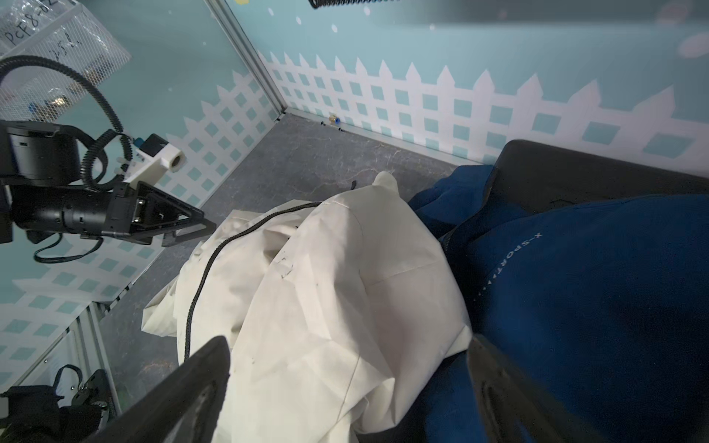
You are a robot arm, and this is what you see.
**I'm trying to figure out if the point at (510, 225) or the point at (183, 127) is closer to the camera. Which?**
The point at (510, 225) is nearer.

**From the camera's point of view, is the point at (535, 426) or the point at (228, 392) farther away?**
The point at (228, 392), it's more distant.

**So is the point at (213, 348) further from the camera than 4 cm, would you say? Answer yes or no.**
yes

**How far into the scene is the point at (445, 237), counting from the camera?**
Approximately 27.5 cm.

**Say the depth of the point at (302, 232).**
The camera is 24.2 cm from the point at (302, 232).

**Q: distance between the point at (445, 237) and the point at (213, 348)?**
The distance is about 24.4 cm.

